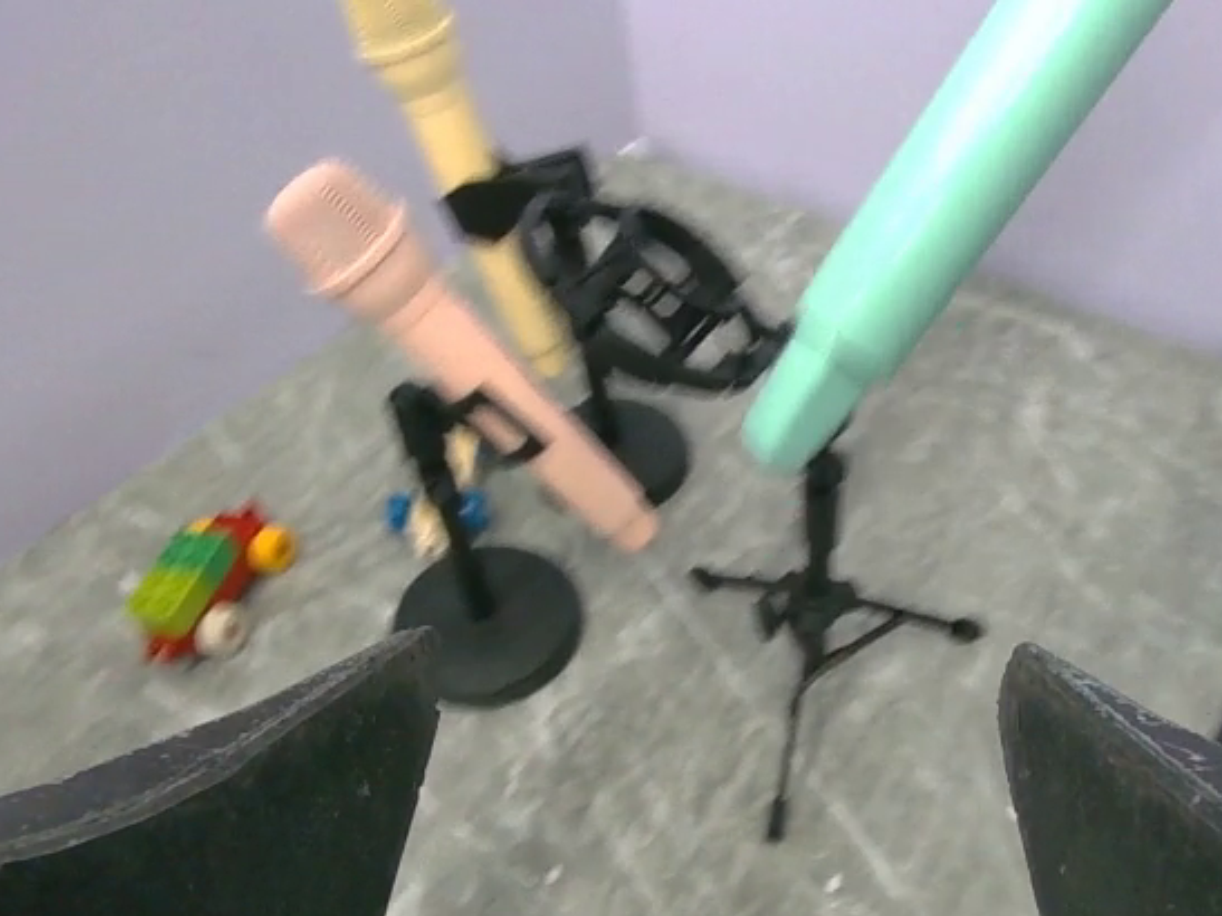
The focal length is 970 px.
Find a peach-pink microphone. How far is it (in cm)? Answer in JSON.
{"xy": [336, 217], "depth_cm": 37.0}
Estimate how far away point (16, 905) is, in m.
0.064
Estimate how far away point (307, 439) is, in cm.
70.3
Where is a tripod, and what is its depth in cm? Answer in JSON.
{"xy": [803, 604], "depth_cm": 49.5}
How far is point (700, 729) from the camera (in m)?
0.544
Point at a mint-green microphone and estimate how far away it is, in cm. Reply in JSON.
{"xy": [1053, 45], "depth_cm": 20.8}
